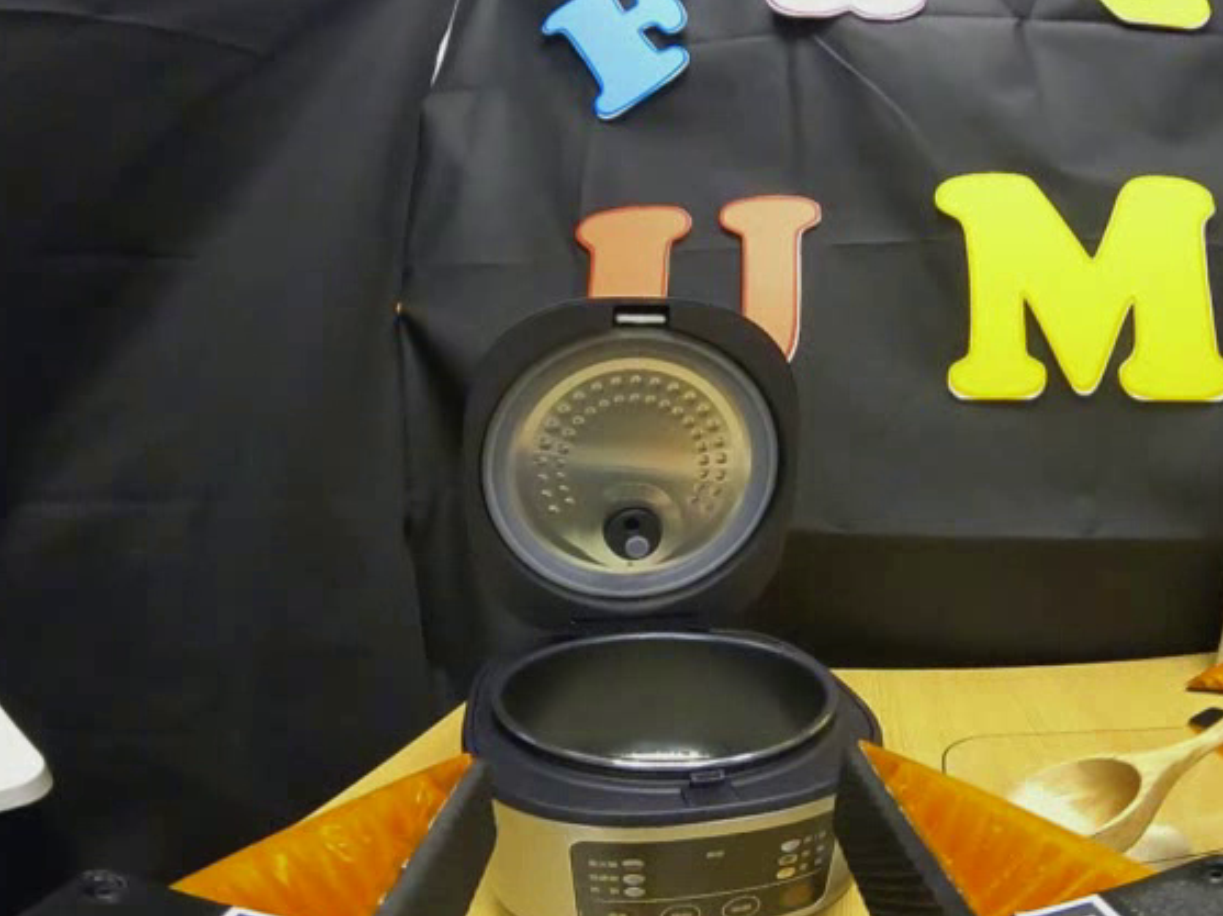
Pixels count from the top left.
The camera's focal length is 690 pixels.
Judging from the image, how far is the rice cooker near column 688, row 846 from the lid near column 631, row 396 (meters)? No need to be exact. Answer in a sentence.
distance from the rice cooker near column 688, row 846 to the lid near column 631, row 396 is roughly 0.29 metres

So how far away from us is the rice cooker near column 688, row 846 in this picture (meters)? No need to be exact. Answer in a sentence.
In camera coordinates, the rice cooker near column 688, row 846 has a depth of 0.24 metres.

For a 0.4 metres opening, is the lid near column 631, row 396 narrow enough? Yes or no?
Yes.

